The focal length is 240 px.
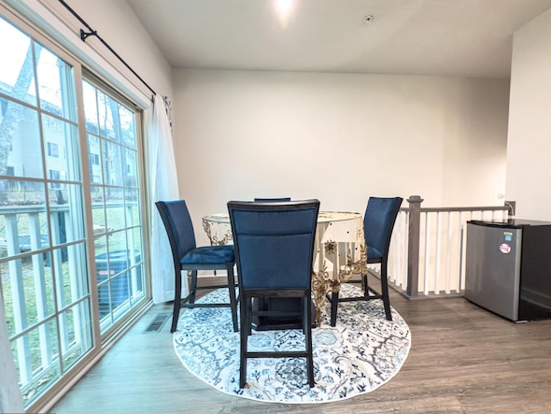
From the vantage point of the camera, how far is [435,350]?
1622 mm

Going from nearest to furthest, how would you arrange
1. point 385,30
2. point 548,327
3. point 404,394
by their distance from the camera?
point 404,394 < point 548,327 < point 385,30

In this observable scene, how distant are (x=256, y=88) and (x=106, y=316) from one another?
9.72 feet

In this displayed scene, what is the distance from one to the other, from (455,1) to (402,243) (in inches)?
89.3

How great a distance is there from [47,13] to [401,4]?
2471 millimetres

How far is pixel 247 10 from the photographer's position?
218 centimetres

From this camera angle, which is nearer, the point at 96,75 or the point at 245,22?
the point at 96,75

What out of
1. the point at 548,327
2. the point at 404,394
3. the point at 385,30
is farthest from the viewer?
the point at 385,30

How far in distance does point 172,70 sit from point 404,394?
3.91 m

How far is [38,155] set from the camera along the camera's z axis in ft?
4.43

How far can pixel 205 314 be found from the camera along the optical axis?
2.25 metres

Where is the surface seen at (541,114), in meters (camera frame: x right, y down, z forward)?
(2.52, -0.87, 2.26)

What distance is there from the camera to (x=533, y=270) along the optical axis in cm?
197

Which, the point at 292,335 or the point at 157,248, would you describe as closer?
the point at 292,335

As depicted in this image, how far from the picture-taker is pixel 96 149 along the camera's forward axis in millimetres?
1887

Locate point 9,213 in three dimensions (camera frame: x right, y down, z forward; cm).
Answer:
(-126, 3, 119)

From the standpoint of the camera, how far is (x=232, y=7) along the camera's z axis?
2.16 meters

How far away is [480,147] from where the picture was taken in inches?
137

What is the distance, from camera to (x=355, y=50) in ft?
9.13

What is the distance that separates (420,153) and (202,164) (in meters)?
3.08

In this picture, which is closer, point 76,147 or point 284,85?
point 76,147

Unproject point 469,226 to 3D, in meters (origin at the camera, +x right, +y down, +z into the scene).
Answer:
(1.96, 0.20, 2.40)

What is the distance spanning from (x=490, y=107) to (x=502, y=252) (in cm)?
257
